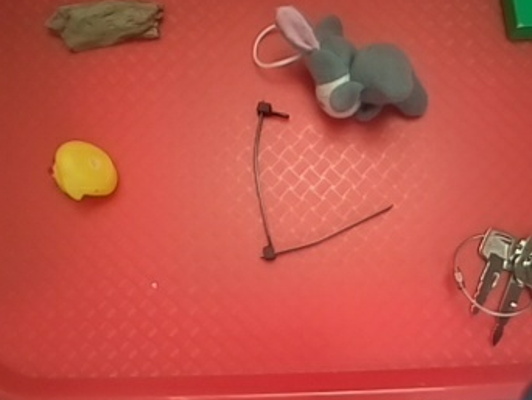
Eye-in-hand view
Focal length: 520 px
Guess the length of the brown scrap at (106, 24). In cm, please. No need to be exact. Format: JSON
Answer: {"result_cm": 7}
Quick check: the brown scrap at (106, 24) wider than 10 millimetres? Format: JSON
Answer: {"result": true}
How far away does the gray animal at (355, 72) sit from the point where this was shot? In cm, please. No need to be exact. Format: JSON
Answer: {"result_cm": 26}
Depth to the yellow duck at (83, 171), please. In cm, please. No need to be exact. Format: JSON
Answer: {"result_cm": 27}
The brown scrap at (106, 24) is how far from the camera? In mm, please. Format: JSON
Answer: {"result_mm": 287}
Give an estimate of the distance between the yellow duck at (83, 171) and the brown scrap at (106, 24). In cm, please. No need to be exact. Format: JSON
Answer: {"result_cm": 9}
